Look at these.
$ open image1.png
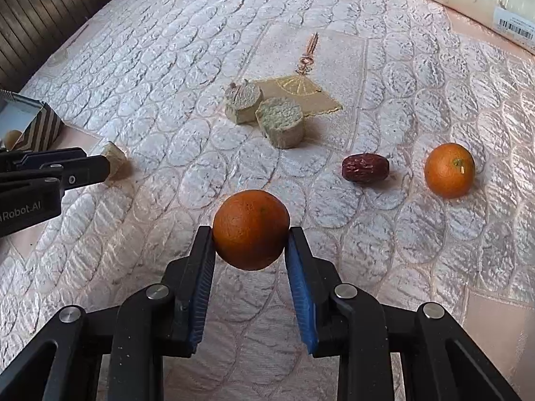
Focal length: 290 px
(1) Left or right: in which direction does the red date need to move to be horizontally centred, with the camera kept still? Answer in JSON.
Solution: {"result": "left"}
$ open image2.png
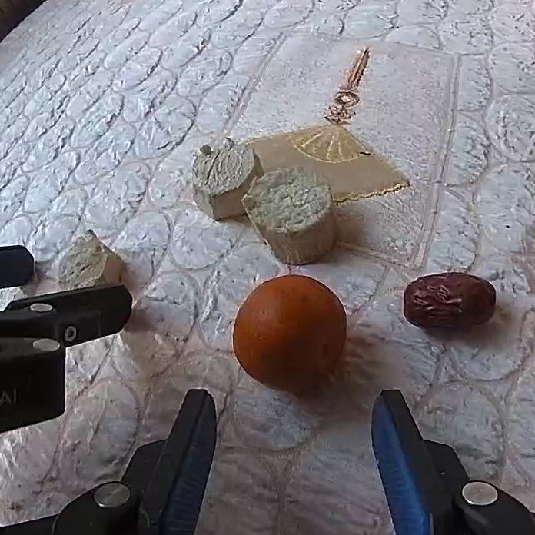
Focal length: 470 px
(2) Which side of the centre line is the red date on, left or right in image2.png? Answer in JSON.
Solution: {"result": "right"}
